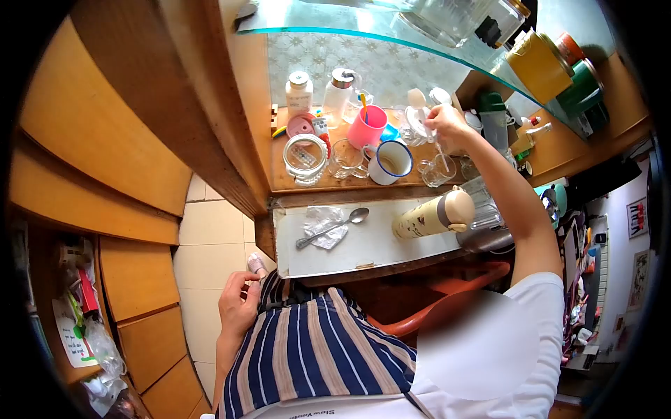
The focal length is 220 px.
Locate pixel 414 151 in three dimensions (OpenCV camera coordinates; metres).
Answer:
(0.215, -0.137, 0.546)

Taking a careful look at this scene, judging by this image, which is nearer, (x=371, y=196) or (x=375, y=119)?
(x=375, y=119)

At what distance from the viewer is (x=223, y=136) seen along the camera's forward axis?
156 millimetres

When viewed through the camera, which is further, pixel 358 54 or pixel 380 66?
pixel 380 66

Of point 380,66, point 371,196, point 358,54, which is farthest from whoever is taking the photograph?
point 371,196

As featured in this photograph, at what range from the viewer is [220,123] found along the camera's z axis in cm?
14.3

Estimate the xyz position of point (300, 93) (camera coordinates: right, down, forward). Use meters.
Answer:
(-0.076, -0.230, 0.415)

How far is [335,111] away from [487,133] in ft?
1.423

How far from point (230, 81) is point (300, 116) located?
0.363 m

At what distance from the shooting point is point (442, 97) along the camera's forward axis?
461 millimetres

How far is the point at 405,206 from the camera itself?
513 mm

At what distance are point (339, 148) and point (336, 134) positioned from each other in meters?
0.043

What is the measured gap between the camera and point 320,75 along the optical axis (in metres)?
0.425

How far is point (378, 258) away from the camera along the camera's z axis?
0.476m

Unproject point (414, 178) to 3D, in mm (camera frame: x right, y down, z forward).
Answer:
(201, -58, 521)

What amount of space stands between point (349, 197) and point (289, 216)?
0.143 metres

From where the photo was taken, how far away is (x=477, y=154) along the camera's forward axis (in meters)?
0.297

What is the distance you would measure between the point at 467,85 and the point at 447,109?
0.163 metres

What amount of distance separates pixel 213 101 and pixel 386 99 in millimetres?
528

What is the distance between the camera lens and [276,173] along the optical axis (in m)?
0.473

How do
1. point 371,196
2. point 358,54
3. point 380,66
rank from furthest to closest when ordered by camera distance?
1. point 371,196
2. point 380,66
3. point 358,54

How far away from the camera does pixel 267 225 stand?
455mm
